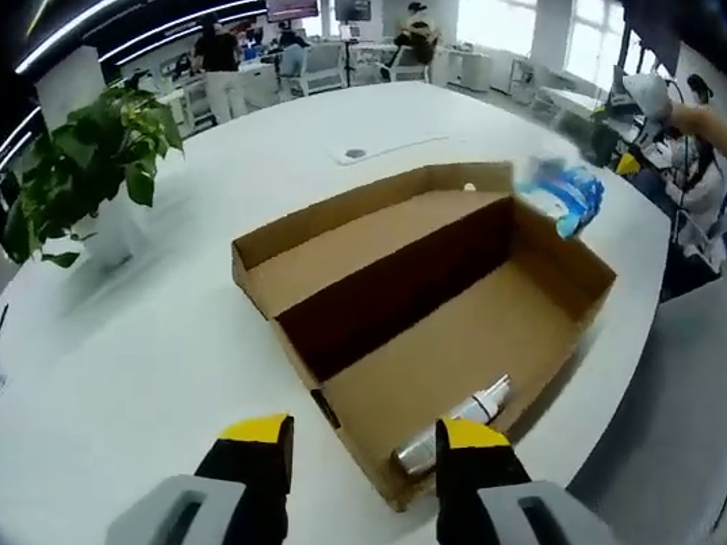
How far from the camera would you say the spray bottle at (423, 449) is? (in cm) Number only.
18.0
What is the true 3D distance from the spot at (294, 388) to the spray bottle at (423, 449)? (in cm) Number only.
13.0
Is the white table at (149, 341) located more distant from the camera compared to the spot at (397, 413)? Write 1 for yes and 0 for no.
1
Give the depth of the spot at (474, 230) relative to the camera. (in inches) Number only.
11.0
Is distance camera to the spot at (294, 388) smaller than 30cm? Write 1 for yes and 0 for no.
1
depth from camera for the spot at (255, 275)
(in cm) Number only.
29.2
